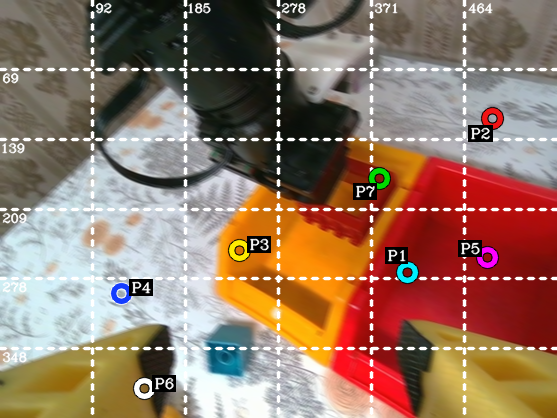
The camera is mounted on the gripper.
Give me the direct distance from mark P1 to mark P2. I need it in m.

0.211 m.

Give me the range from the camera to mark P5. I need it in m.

0.292 m.

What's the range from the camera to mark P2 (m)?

0.375 m.

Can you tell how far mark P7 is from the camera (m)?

0.271 m.

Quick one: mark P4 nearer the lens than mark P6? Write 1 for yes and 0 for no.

0

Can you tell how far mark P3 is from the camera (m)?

0.302 m.

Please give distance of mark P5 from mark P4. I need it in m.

0.372 m.

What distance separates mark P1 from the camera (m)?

0.304 m.

